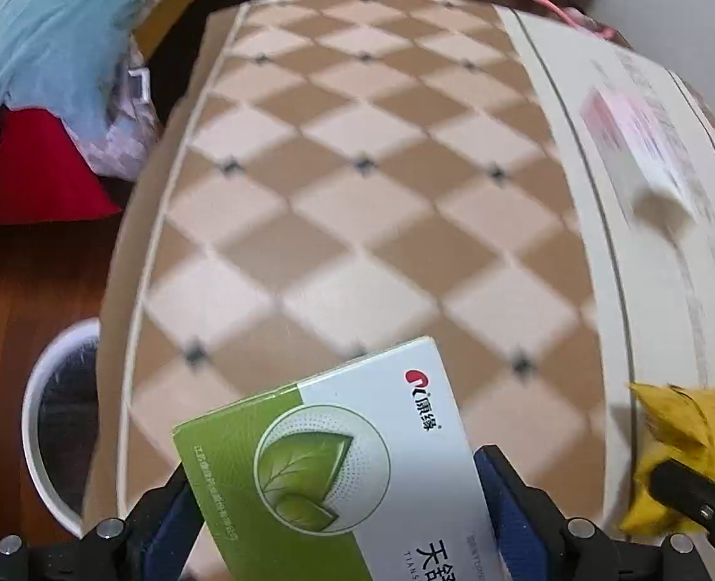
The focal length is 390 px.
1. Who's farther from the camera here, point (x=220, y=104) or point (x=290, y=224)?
point (x=220, y=104)
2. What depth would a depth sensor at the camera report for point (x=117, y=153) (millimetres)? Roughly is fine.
483
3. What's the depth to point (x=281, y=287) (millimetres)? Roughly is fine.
196
